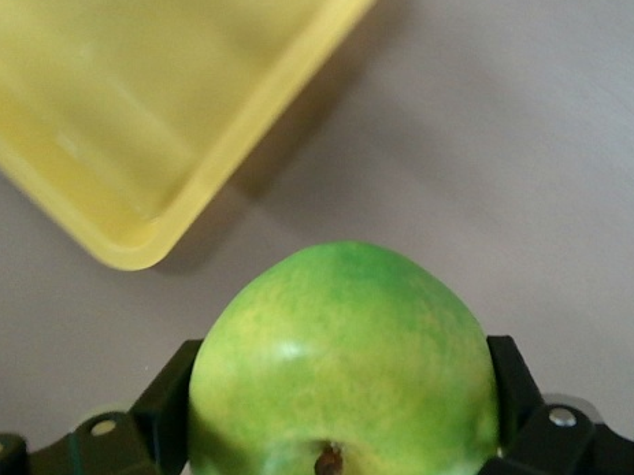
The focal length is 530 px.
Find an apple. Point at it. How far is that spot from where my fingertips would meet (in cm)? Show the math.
Where the fingertips would meet: pixel (349, 352), depth ≈ 16.4 cm
Apple: pixel (343, 373), depth ≈ 11.7 cm
Ahead = object depth - fingertip depth = 11.7 - 16.4 = -4.7 cm
Right of the fingertips ≈ 0.2 cm
Down from the fingertips ≈ -1.3 cm
Total distance = sqrt(ahead^2 + right^2 + down^2) = sqrt((-4.7)^2 + 0.2^2 + (-1.3)^2) = 4.9 cm
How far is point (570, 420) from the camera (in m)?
0.105
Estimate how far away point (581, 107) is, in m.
0.283
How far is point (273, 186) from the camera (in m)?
0.327
